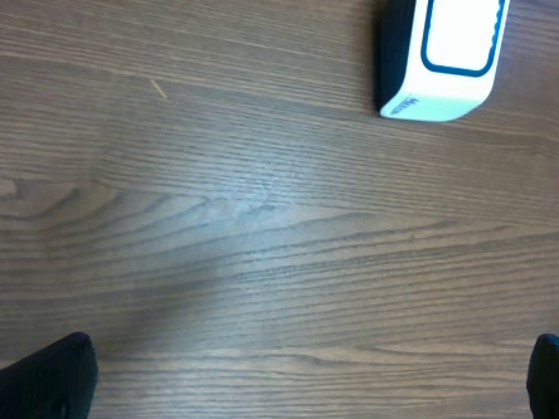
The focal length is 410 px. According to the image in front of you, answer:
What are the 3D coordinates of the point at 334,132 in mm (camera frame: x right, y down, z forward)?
(50, -69, 367)

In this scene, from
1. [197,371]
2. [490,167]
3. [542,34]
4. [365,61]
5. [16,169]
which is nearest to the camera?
[16,169]

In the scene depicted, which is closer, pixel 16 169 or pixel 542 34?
pixel 16 169

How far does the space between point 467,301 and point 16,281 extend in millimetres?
388

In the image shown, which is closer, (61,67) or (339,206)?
(61,67)

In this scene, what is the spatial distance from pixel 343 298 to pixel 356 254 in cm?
4.1

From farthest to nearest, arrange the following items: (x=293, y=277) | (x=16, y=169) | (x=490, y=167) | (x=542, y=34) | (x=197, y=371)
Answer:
1. (x=542, y=34)
2. (x=490, y=167)
3. (x=293, y=277)
4. (x=197, y=371)
5. (x=16, y=169)

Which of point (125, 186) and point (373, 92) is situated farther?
point (373, 92)

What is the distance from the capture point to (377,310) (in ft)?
1.21

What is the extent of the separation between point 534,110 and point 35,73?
478 mm

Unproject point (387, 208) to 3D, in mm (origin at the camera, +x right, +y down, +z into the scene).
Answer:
(101, -1, 378)

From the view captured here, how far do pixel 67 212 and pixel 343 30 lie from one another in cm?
28.0

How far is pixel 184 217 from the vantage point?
0.33m

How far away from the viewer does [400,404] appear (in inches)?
14.59

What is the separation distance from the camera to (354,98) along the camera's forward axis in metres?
0.38

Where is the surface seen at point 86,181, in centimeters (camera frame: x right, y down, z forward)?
(-14.2, -2.0, 31.1)

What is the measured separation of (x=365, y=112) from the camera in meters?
0.38

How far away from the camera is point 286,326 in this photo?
345 millimetres

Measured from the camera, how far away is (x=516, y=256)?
41.7 centimetres

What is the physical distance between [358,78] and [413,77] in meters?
0.07

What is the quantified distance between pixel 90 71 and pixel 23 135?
67 mm

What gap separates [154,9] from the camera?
1.087 ft

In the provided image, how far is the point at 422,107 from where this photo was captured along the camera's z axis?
1.174 feet
